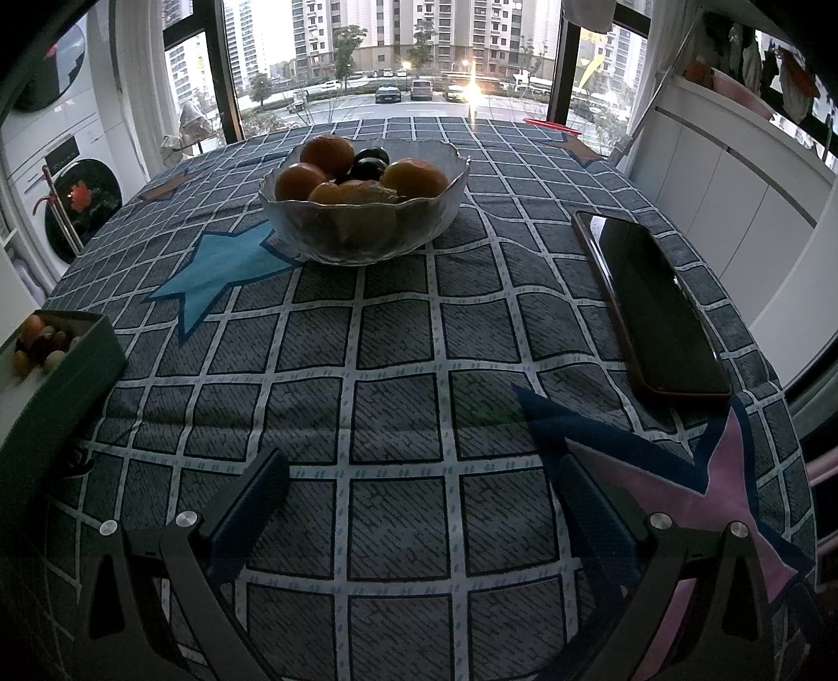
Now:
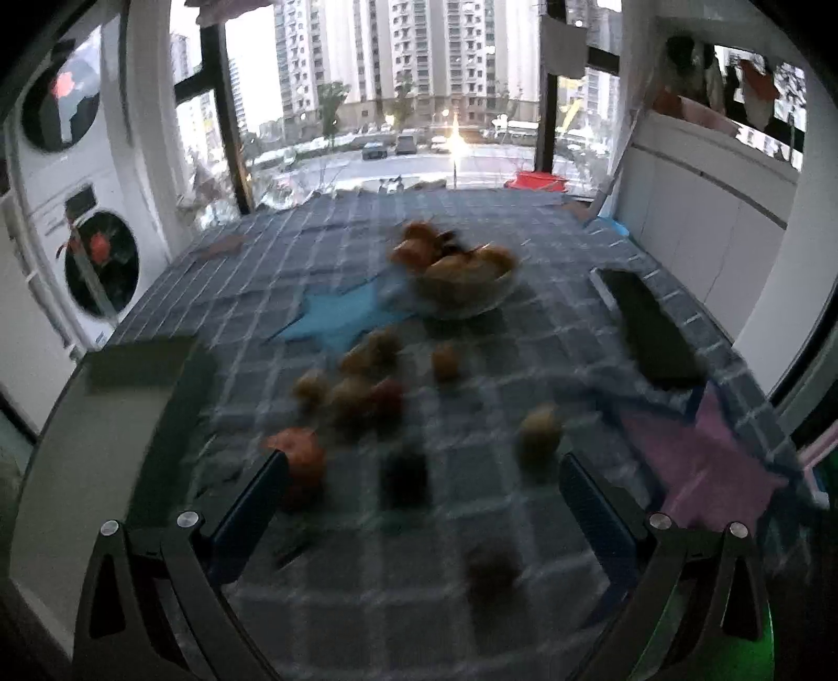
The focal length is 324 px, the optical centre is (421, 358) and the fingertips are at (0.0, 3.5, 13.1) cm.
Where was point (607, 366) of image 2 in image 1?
[578, 366]
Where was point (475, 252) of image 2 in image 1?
[386, 170]
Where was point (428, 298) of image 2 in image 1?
[308, 235]
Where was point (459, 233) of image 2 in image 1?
[391, 151]
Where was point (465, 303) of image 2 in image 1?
[356, 241]
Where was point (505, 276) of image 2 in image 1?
[415, 201]
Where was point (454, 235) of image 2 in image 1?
[379, 154]
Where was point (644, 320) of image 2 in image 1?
[649, 299]
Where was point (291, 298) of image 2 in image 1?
[189, 243]
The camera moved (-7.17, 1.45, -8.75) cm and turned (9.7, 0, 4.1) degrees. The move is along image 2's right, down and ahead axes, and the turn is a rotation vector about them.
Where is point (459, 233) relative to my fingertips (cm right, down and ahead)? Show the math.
Same point in image 1: (391, 151)
Lens distortion: too large to triangulate
Estimated depth ≈ 31.2 cm
Right of the camera ≈ 3.8 cm
Down from the camera ≈ -12.7 cm
Offset = (right, down, depth) − fingertips = (3.8, -12.7, 31.2) − (0.0, 3.5, 13.1) = (3.8, -16.2, 18.1) cm
Would closing now pinch that exact spot? no
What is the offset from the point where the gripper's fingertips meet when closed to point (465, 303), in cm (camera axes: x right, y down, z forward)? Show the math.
Same point in image 1: (356, 241)
Lens distortion: small
With the camera's turn undone = (356, 241) rotated by (-9.7, 0, -4.1) degrees = (353, 305)
Parallax in x = 353 − 465 = -112 px
Pixels from centre = 353 − 421 = -68 px
Depth = (focal length × move right − pixels from centre × move ahead) / parallax = (324 × (-7.17) − (-68) × (-8.75)) / (-112) = (-2323.08 − 595) / (-112) = -2918.08 / (-112) = 26.1 cm
Right of the camera = (x − centre x) × depth / focal length = (465 − 421) × 26.1 / 324 = 3.5 cm
Down from the camera = (y − centre y) × depth / focal length = (303 − 358) × 26.1 / 324 = -4.4 cm
Offset = (right, down, depth) − fingertips = (3.5, -4.4, 26.1) − (0.0, 3.5, 13.1) = (3.5, -7.9, 13.0) cm
Would closing now pinch that exact spot? no
